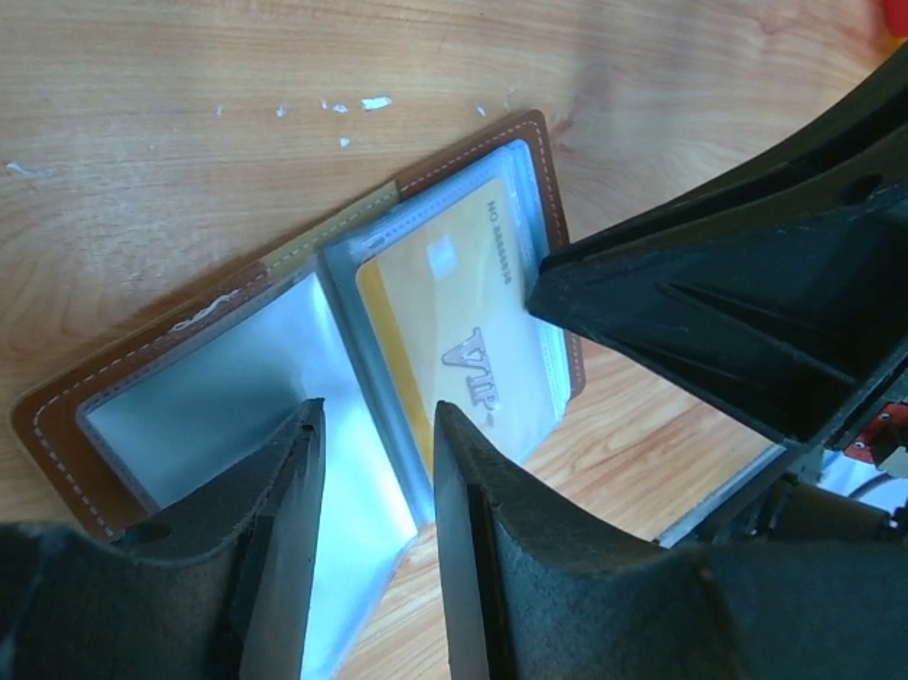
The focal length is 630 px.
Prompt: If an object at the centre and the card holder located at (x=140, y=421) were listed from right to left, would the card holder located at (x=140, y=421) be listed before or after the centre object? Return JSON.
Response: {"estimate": "after"}

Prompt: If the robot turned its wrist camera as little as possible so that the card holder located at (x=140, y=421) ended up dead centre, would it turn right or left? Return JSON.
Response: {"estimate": "left"}

